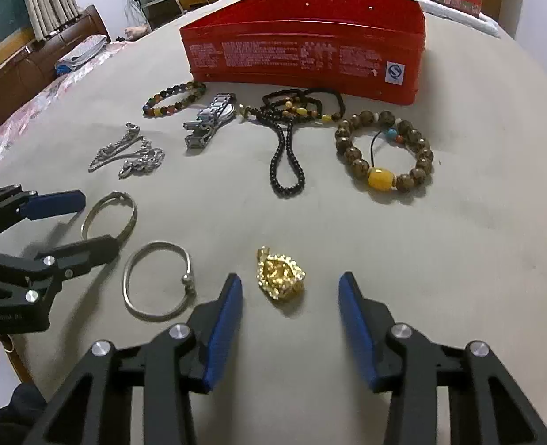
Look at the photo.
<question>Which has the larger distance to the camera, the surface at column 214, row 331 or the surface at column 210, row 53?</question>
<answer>surface at column 210, row 53</answer>
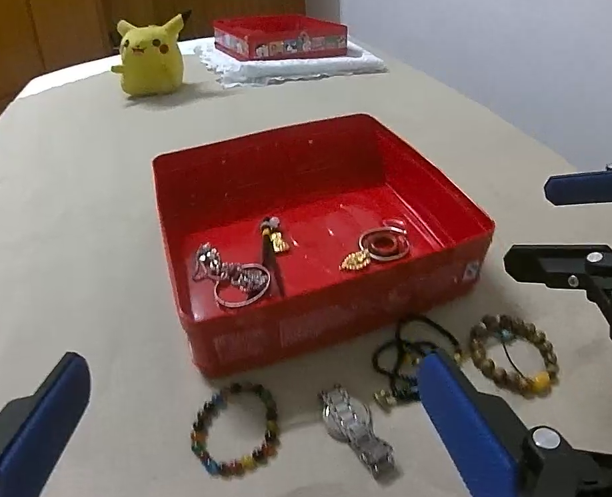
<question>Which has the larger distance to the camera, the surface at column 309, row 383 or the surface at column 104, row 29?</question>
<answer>surface at column 104, row 29</answer>
